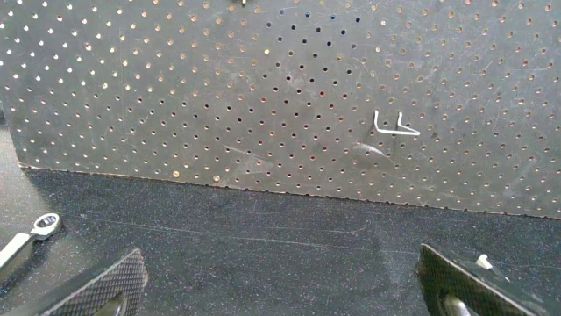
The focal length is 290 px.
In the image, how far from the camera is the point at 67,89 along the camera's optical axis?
1.078 feet

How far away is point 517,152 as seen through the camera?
0.332 metres

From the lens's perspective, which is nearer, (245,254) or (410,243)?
(245,254)

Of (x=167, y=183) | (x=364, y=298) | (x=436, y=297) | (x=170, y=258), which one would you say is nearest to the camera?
(x=436, y=297)

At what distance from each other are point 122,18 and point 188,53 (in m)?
0.076

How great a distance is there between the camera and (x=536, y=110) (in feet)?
1.026

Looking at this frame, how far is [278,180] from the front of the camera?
36.4 cm

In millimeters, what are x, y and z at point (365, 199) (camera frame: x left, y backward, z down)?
(-119, -368, 53)

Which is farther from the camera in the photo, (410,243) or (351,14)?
(410,243)

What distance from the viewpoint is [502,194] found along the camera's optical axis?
35.5cm

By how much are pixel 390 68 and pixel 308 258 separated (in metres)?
0.217

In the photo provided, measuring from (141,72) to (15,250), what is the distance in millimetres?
207

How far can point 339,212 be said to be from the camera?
343 millimetres

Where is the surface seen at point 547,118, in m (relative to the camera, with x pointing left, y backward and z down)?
(-0.306, -0.316, -0.045)

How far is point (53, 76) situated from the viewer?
1.060ft

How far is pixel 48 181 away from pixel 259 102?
0.938 feet

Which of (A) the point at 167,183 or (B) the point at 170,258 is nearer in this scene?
(B) the point at 170,258

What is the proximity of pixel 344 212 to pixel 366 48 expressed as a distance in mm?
187

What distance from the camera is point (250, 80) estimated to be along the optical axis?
0.316 m

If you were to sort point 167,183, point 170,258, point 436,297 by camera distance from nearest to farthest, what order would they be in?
point 436,297 → point 170,258 → point 167,183

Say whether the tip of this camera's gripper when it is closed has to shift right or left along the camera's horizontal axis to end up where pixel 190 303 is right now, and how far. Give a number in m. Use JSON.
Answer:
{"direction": "left", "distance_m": 0.070}

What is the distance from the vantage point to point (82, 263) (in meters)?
0.259

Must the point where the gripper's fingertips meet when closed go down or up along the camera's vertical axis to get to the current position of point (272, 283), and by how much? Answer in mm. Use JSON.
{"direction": "down", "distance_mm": 77}

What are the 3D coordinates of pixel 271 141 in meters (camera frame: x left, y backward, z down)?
(0.004, -0.344, -0.021)

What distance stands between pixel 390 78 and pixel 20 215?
1.398 ft

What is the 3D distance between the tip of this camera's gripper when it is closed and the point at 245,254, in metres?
0.197

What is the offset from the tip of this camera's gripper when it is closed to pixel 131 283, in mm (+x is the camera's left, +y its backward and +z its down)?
(47, 4, 5)
